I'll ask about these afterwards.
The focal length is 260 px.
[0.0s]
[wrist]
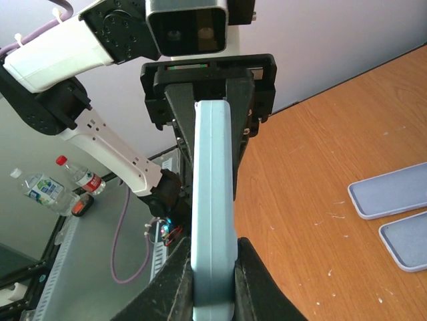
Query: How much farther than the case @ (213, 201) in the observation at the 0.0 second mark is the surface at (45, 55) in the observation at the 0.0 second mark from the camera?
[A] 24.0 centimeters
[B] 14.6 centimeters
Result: A
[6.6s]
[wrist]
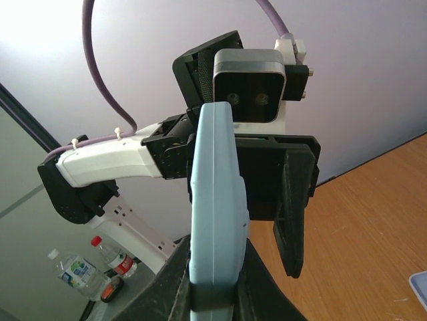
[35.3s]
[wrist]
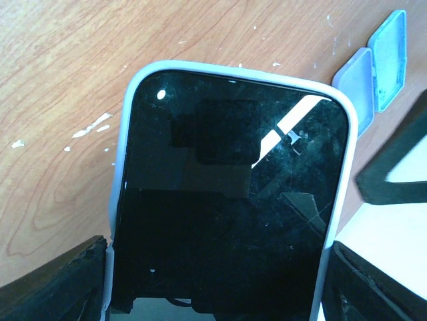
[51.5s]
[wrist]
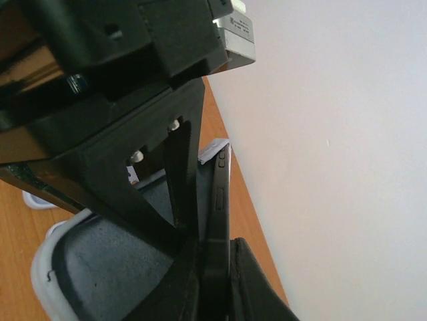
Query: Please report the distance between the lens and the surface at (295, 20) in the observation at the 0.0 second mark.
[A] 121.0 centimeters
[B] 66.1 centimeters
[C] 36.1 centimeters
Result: B
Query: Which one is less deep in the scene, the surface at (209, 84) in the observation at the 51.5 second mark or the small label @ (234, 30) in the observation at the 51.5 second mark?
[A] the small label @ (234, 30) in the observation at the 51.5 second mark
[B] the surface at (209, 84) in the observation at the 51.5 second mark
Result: A
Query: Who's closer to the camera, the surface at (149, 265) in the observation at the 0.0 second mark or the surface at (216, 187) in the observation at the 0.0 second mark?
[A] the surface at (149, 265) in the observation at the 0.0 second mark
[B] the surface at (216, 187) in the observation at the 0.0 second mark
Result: B
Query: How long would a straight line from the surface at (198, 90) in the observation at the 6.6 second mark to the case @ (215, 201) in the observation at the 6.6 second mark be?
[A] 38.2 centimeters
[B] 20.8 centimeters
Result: B
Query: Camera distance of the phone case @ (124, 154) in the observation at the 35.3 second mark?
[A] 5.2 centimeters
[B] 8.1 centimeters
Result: B
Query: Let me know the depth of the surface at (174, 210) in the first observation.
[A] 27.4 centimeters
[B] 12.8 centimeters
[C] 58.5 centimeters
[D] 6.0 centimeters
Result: C
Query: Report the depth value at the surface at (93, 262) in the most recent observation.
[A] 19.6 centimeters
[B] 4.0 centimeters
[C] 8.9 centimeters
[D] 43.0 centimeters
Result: C
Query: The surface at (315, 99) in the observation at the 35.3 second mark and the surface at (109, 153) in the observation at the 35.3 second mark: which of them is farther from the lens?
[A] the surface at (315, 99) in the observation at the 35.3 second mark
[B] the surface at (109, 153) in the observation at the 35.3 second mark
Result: B
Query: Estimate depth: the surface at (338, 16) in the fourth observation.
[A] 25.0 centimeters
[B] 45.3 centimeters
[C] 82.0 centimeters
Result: B
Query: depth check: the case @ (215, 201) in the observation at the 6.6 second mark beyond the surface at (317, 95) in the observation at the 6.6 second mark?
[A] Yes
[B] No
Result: B
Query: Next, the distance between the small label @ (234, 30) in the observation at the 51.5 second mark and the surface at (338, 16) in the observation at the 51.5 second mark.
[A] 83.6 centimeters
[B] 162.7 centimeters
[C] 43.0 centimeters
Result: C
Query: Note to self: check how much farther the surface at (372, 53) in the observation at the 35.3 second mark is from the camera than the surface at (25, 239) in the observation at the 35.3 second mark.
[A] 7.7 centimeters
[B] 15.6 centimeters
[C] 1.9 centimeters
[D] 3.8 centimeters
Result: B
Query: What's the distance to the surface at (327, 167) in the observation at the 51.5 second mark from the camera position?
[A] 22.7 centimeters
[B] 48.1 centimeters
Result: B
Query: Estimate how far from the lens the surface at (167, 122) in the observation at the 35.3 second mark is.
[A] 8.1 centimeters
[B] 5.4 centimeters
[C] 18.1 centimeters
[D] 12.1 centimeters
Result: A
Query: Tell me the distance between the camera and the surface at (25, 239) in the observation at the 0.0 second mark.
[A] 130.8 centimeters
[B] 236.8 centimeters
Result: A
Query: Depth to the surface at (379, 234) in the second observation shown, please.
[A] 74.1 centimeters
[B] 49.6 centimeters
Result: B
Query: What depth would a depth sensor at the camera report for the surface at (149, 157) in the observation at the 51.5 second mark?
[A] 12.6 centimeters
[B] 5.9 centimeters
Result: A
